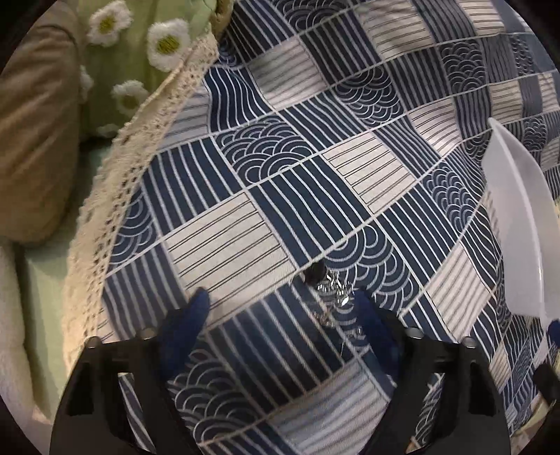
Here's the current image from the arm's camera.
The dark bead at (x=315, y=272) sits 13.0 centimetres from the camera.
In the depth comparison of the surface at (x=378, y=339) and the surface at (x=447, y=268), the closer one is the surface at (x=378, y=339).
For the surface at (x=206, y=208) versus the surface at (x=236, y=62), the deeper object is the surface at (x=236, y=62).
The depth of the surface at (x=385, y=258) is 14.8 centimetres.
Between the surface at (x=298, y=81) and the surface at (x=276, y=233), the one closer to the camera is the surface at (x=276, y=233).
A straight line from the dark bead at (x=315, y=272) to the surface at (x=236, y=62) would be 23.1 centimetres long.
